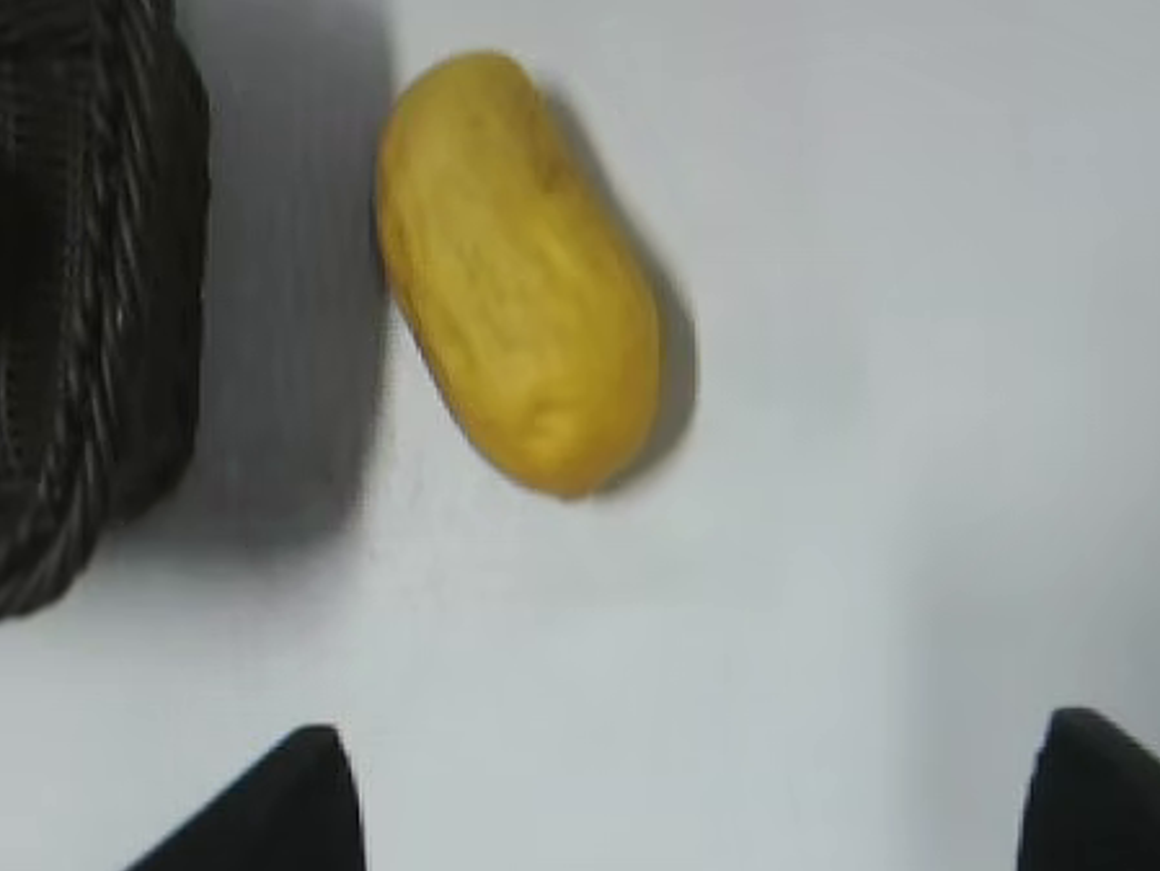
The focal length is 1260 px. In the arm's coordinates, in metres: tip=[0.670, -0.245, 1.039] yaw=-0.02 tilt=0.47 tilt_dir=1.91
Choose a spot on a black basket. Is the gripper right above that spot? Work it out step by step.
Black basket: pixel (40, 109)
Where the gripper would land: (835, 649)
Offset right in the image ~ -0.252 m
Offset up in the image ~ 0.175 m
Image right, in the arm's axes = (cos(yaw), sin(yaw)) = (cos(-0.02), sin(-0.02)) = (1.000, -0.020)
Image up, in the arm's axes = (-sin(yaw), cos(yaw)) = (0.020, 1.000)
Move = offset right * image right + offset up * image up = -0.252 * (1.000, -0.020) + 0.175 * (0.020, 1.000) = (-0.248, 0.180) m
New position = tip + move = (0.670, -0.245) + (-0.248, 0.180) = (0.422, -0.065) m
Length of the move = sqrt((-0.248)**2 + 0.180**2) = 0.306 m
Lined up (within 0.02 m)? 0.306 >= 0.02, so no
